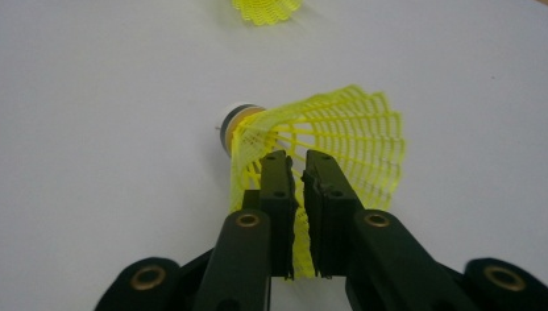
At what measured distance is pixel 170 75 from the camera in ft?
0.569

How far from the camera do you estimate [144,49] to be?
0.186 meters

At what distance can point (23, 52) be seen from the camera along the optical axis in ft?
0.566

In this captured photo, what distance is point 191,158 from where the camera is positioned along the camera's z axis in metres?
0.141

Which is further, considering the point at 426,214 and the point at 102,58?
the point at 102,58

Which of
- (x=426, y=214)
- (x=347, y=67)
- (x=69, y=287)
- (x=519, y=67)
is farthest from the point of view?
(x=519, y=67)

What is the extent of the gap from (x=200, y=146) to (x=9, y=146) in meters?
0.089

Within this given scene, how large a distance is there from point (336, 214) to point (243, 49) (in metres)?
0.154

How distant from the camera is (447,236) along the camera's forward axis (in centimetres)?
13.1

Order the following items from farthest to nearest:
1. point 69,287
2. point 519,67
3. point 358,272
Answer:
point 519,67 > point 69,287 > point 358,272

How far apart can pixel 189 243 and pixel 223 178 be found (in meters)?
0.033

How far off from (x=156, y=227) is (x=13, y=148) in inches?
3.25

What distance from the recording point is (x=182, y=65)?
18.0 centimetres

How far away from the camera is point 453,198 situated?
143 mm

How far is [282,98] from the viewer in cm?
17.1

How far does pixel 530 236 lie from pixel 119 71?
23.4cm

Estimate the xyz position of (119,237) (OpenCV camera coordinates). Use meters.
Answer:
(-0.063, 0.033, 0.115)

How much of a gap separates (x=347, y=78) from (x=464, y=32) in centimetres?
13.5

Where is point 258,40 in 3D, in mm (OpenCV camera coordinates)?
(-11, -82, 204)

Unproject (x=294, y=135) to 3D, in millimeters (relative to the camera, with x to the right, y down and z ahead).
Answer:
(10, -10, 139)

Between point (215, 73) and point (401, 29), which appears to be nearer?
point (215, 73)

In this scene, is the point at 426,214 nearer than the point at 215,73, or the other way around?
the point at 426,214

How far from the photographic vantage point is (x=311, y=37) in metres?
0.212
